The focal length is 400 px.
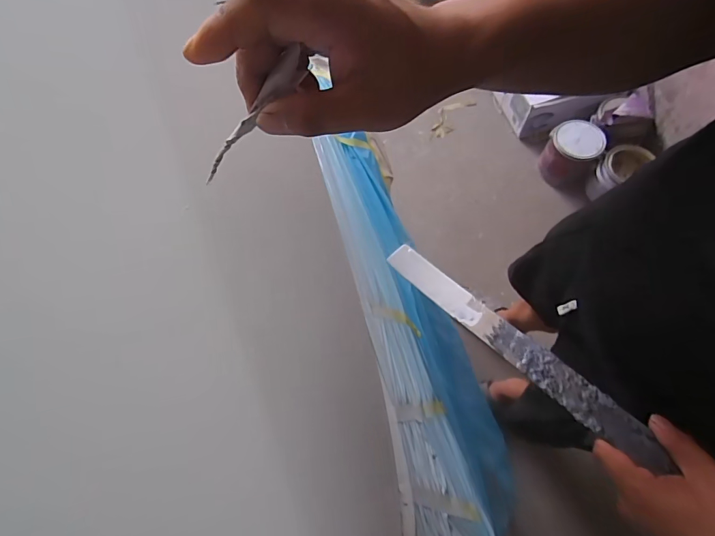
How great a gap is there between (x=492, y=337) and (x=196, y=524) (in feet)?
0.981

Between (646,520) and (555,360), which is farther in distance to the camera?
(555,360)

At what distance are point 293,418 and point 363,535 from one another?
0.147 m

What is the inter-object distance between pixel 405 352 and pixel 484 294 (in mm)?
955

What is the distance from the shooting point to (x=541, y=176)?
1.389 metres

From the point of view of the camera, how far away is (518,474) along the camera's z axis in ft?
3.923

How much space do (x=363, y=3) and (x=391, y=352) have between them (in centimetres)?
30.7

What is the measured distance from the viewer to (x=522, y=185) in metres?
1.386

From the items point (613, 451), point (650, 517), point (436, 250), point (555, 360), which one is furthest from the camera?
point (436, 250)

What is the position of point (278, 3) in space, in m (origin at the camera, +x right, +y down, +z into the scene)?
(-0.034, -0.115, 0.175)

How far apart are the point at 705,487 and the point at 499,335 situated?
0.172 meters

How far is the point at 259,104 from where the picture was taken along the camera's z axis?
222mm

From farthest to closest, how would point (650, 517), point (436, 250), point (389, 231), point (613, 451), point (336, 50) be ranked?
1. point (436, 250)
2. point (389, 231)
3. point (613, 451)
4. point (650, 517)
5. point (336, 50)

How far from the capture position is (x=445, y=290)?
40.7 centimetres

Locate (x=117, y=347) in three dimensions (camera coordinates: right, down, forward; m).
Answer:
(-0.447, 0.148, 0.753)

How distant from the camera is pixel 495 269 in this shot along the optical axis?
4.397 feet

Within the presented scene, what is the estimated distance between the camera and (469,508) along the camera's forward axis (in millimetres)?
369

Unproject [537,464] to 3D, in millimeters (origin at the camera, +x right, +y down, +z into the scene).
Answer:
(549, 601, 1233)

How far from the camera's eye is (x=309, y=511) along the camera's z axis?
0.332 metres

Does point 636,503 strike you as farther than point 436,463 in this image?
No

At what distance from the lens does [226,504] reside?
341 millimetres

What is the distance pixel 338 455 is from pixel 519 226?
1.192 meters

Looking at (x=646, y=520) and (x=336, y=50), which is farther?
(x=646, y=520)
